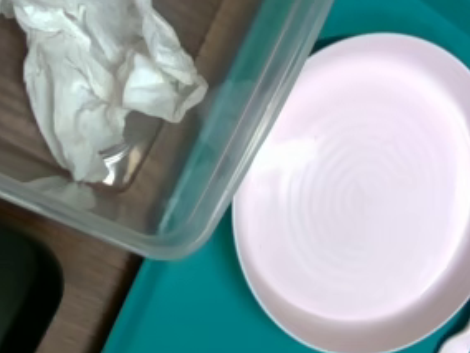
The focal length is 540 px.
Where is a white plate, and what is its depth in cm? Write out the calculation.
Pixel: (371, 199)
Opposite edges: (302, 342), (454, 57)
Size in the image = √((454 - 302)² + (342 - 57)²) = 323 px
Actual size ≈ 19.0 cm
Distance = focal length · actual size / size in the image = 540 · 19.0 / 323 = 31.8 cm
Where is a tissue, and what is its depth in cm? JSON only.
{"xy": [111, 67], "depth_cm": 25.8}
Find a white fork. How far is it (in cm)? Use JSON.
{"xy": [457, 348], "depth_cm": 36.4}
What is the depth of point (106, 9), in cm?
25.3
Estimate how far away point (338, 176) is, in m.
0.32
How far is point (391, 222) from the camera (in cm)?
33.4
